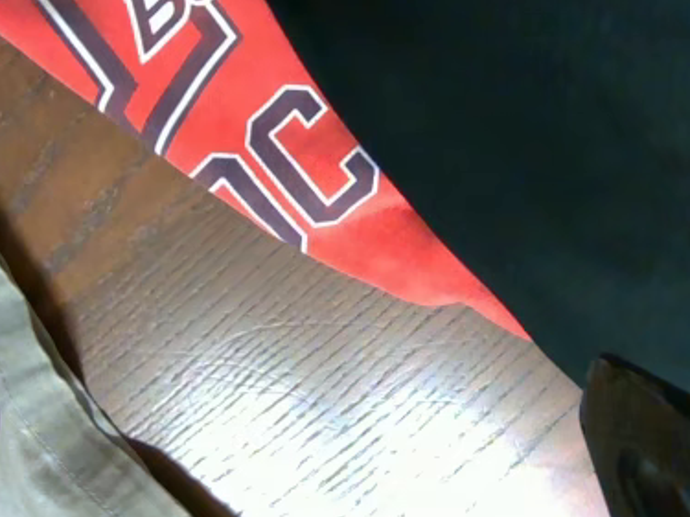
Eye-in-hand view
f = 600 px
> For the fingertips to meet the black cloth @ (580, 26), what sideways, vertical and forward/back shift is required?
9.9 cm right, 3.8 cm up and 13.3 cm forward
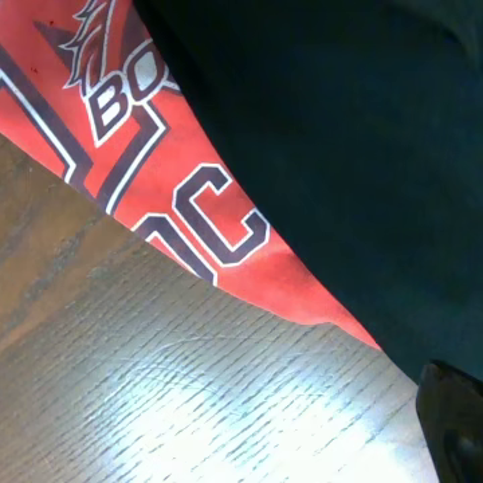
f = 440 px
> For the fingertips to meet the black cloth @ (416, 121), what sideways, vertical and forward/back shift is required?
9.9 cm right, 3.8 cm up and 13.3 cm forward
